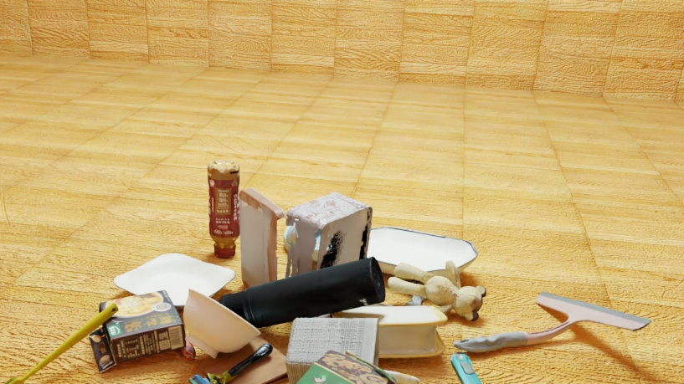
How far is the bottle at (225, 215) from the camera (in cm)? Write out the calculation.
Edge pixels: (222, 161), (225, 258)
True span parallel to the image plane ≈ 17.7 cm
Span in pixels = √((225 - 222)² + (258 - 161)²) = 97 px
Focal length ≈ 770 px
Distance = focal length × true span / span in pixels = 770 × 17.7 / 97 = 140.5 cm
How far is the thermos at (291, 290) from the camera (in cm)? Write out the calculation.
Edge pixels: (224, 306), (381, 272)
True span parallel to the image plane ≈ 23.9 cm
Span in pixels = √((381 - 224)² + (306 - 272)²) = 161 px
Distance = focal length × true span / span in pixels = 770 × 23.9 / 161 = 114.3 cm
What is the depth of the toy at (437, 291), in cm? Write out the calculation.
Edge pixels: (388, 278), (482, 303)
True span parallel to the image plane ≈ 15.8 cm
Span in pixels = √((482 - 388)² + (303 - 278)²) = 97 px
Distance = focal length × true span / span in pixels = 770 × 15.8 / 97 = 125.4 cm
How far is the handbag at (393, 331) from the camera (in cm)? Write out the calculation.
Edge pixels: (335, 314), (446, 315)
True span parallel to the image plane ≈ 16.8 cm
Span in pixels = √((446 - 335)² + (315 - 314)²) = 111 px
Distance = focal length × true span / span in pixels = 770 × 16.8 / 111 = 116.5 cm
